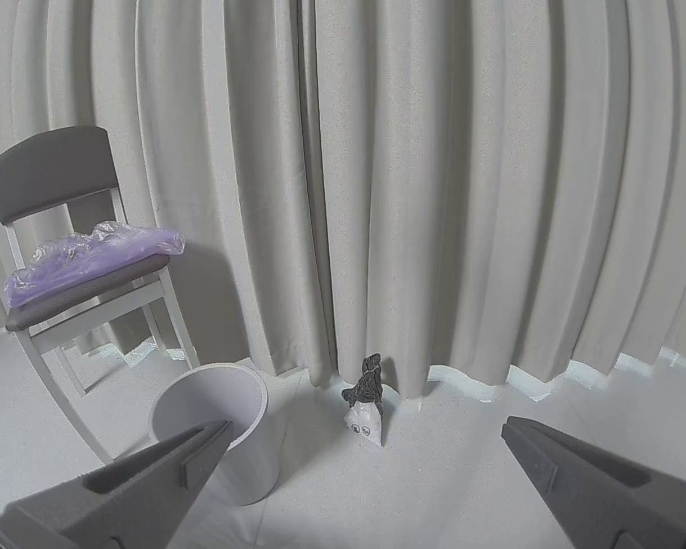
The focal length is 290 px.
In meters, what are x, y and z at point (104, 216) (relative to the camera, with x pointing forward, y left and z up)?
(0.796, 0.785, 0.191)

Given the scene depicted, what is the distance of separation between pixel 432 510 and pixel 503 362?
0.42m

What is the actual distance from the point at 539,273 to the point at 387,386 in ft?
1.67

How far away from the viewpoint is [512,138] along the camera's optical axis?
1.648 feet

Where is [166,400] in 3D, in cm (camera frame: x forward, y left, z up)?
(49.7, 35.0, -24.3)

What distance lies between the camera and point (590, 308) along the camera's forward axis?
64.6 centimetres

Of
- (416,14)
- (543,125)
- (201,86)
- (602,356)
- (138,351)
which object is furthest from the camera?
(138,351)

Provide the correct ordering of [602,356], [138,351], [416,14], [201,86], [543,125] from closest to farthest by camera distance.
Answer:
1. [416,14]
2. [543,125]
3. [201,86]
4. [602,356]
5. [138,351]

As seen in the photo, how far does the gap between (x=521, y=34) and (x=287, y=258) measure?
72.8cm

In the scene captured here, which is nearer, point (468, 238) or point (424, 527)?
point (424, 527)

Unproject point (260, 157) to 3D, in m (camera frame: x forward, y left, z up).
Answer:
(0.619, 0.187, 0.261)

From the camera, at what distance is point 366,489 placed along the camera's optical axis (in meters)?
0.53

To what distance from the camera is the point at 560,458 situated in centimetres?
5.5

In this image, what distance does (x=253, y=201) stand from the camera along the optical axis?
64.2 centimetres

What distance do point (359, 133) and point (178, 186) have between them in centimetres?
45.3

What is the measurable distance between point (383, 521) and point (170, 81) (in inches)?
41.47

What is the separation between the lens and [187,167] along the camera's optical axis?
64.6 cm

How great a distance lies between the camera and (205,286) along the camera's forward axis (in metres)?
0.77

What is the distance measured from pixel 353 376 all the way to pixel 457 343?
1.001ft

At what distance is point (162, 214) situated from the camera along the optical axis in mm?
651

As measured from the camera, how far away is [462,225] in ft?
2.09

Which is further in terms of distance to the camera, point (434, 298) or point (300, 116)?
point (434, 298)

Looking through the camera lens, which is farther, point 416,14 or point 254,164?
point 254,164
